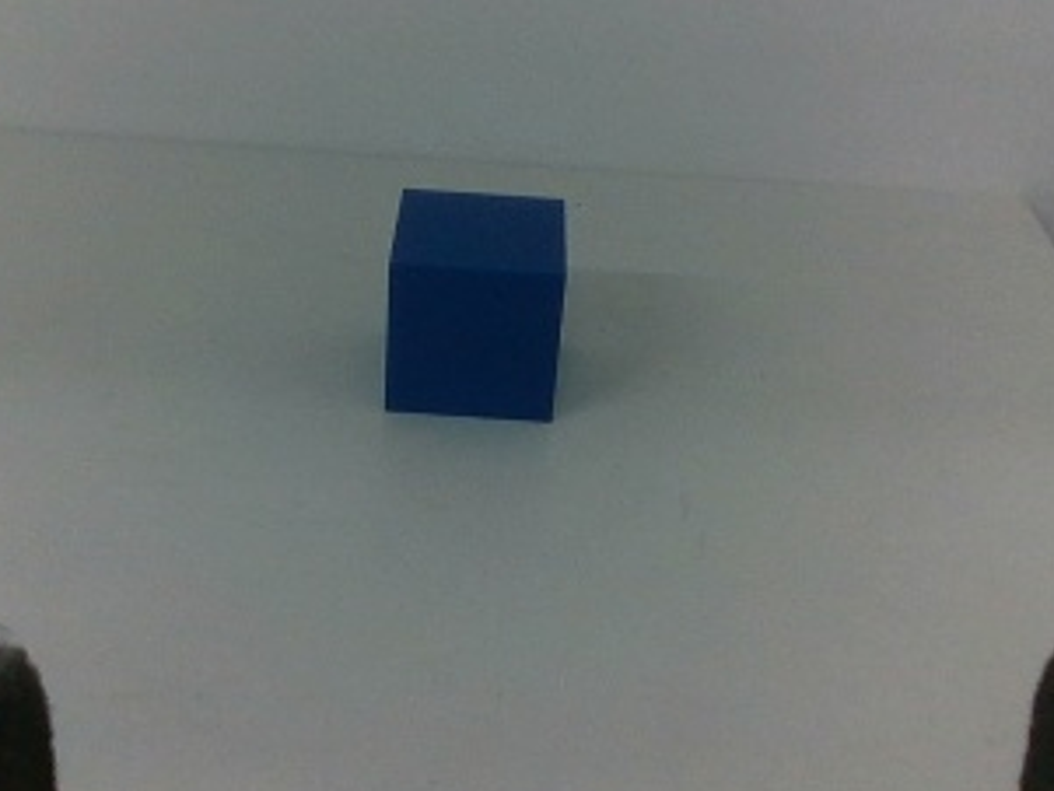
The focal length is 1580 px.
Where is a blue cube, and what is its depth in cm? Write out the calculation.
Location: (481, 302)
Edge pixels: (470, 418), (482, 194)
Apparent size = √((482 − 470)² + (418 − 194)²) = 224 px
Actual size ≈ 6.9 cm
Depth = focal length × actual size ÷ apparent size = 1580 × 6.9 ÷ 224 = 48.7 cm
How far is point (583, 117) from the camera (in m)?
0.640
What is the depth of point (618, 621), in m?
0.397
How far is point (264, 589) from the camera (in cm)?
40.0
